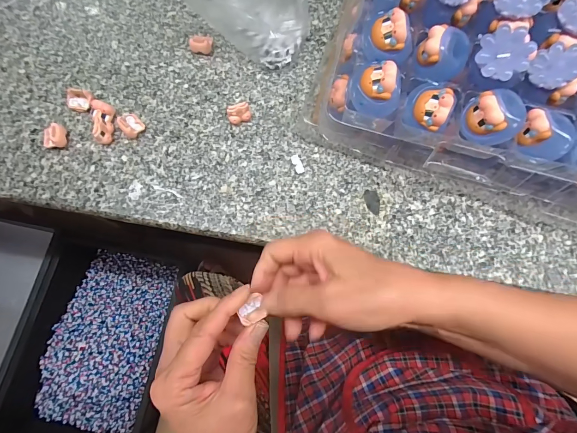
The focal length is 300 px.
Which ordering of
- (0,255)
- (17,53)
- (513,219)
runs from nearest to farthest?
(513,219) → (17,53) → (0,255)

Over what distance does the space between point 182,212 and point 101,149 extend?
0.360ft

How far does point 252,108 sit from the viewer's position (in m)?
0.330

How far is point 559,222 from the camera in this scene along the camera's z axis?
0.307 meters

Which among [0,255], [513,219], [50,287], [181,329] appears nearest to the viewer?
[181,329]

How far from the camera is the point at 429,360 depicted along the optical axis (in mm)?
364

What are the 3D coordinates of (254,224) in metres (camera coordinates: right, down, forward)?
(-0.034, 0.007, 0.298)

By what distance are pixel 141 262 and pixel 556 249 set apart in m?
1.013

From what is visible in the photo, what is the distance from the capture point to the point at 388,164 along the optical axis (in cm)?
31.8

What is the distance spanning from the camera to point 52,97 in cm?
32.6

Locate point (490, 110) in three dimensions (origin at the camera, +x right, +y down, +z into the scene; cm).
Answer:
(14.9, -7.8, 22.4)

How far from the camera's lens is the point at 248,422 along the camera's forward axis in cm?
20.7

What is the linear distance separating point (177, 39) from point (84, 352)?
870 millimetres

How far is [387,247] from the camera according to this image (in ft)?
0.971

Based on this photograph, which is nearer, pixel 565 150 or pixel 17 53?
pixel 565 150

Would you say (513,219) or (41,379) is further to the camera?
(41,379)

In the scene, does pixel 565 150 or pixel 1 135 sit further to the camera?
pixel 1 135

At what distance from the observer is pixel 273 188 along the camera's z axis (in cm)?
30.8

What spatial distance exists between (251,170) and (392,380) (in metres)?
0.288

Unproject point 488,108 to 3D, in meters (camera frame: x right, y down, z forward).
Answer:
(0.148, -0.080, 0.225)

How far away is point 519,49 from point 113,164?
0.364 meters

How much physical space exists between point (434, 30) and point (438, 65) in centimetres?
2.6

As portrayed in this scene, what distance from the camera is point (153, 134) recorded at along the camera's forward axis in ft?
1.047
